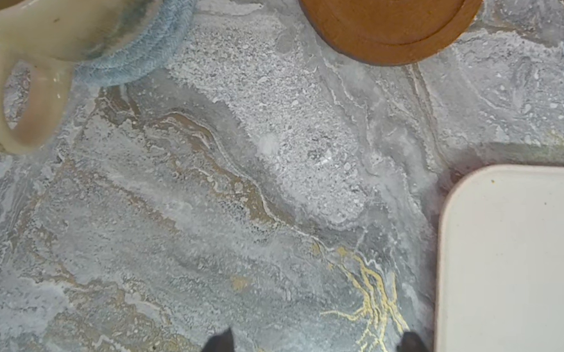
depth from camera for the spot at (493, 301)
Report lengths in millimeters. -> It's about 249 mm away.
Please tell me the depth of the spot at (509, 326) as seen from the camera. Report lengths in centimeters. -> The camera is 25.0 cm from the spot at (509, 326).
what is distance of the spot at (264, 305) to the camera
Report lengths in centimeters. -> The depth is 26.1 cm.
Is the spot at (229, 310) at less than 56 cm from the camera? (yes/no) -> Yes.
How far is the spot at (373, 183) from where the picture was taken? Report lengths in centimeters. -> The spot at (373, 183) sits about 24.8 cm away.
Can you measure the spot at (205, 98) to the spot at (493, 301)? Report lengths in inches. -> About 7.7 in.
